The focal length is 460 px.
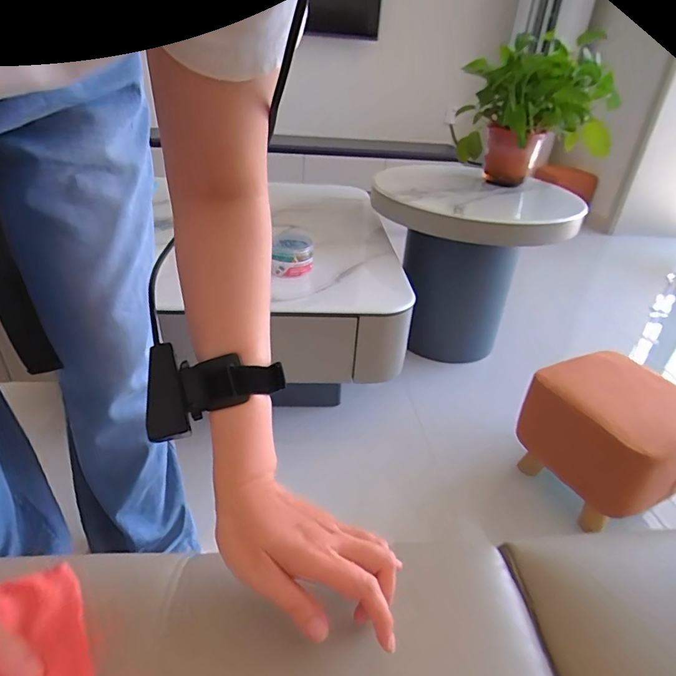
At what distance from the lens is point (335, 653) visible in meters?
0.317

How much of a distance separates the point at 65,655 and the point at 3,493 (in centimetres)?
36.0

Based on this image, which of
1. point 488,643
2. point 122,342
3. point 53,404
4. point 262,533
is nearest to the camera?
point 262,533

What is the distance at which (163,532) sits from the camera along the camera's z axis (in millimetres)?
718

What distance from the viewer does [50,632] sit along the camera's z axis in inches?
11.88

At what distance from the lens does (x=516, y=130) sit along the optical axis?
1.053 metres

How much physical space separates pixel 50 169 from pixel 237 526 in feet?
1.191

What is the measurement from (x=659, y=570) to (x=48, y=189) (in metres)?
0.648

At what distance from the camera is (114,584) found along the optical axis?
355 mm

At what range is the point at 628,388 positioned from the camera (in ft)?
3.116

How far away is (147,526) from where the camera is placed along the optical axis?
69.4 cm

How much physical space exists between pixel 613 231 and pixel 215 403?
2.426 metres

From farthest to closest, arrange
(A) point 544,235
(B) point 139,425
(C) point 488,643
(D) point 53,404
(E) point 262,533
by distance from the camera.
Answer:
(A) point 544,235
(D) point 53,404
(B) point 139,425
(C) point 488,643
(E) point 262,533

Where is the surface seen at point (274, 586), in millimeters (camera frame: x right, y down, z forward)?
(-39, 153, 287)

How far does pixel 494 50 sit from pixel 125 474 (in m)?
2.669

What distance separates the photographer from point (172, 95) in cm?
26.6

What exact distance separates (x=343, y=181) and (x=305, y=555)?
1.397 meters

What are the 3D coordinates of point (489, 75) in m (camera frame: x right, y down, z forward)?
(0.337, -0.581, 1.029)

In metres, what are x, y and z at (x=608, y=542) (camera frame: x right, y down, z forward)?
(0.256, 0.193, 0.439)

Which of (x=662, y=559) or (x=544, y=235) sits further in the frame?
(x=544, y=235)

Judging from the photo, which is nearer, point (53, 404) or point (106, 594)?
point (106, 594)

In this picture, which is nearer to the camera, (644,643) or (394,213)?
(644,643)

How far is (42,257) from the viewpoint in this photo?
0.456m
